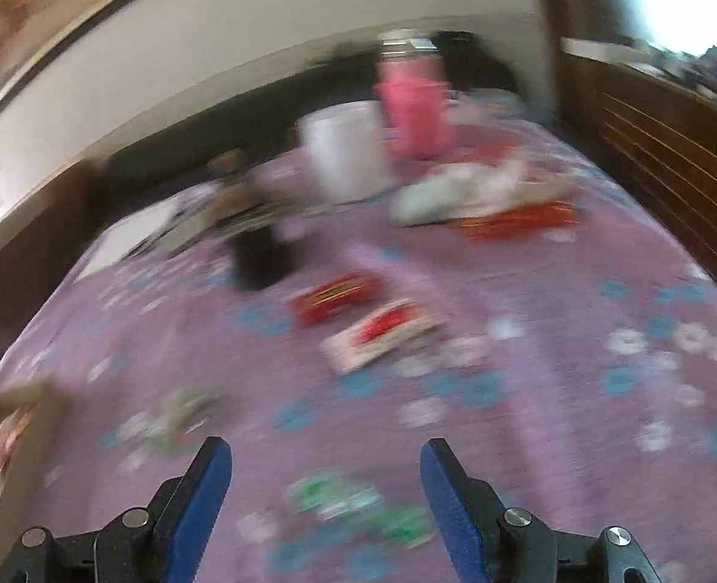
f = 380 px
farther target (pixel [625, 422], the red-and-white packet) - the red-and-white packet
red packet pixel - [338, 297]
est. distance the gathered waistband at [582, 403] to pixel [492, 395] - not found
